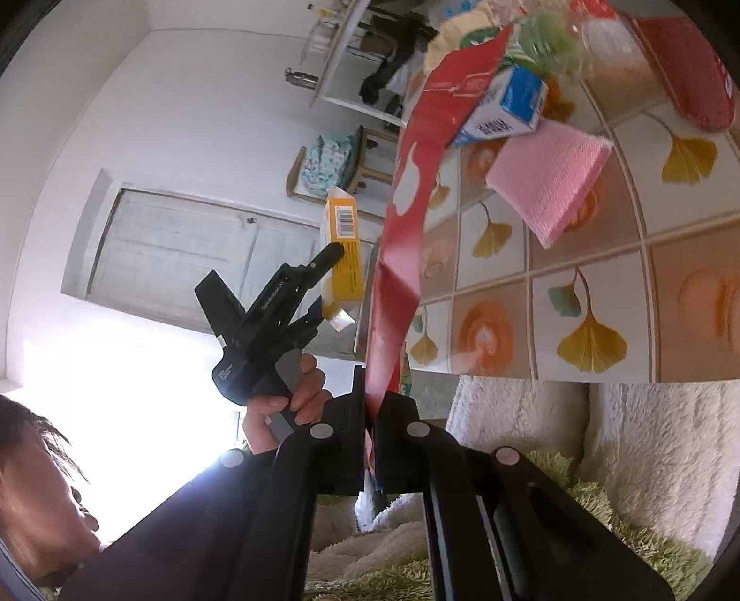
Q1. In this photo, does the spot at (x=126, y=386) lie less than 0.62 m from the point the shot was taken from? (Y/N)
A1. N

Q2. Camera distance of the spot at (x=219, y=112)? I need it in m.
A2. About 1.48 m.

Q3. How far off is the spot at (x=149, y=298) from whoever took this picture? I need it in m.
A3. The depth is 1.43 m.

Q4. Give the 3D distance separating the spot at (x=148, y=342) and the spot at (x=219, y=112). I need it in m.
A4. 1.58 m or so.

Q5. Is the spot at (x=576, y=124) at a shallower depth than the spot at (x=157, y=409)? (Y/N)
A5. Y

Q6. Quick one: depth of the spot at (x=169, y=366)? I need it in m.
A6. I'd estimate 1.35 m.

Q7. How far does the spot at (x=148, y=342) lie from the point of view of this shot? I need it in m.
A7. About 1.27 m from the camera.

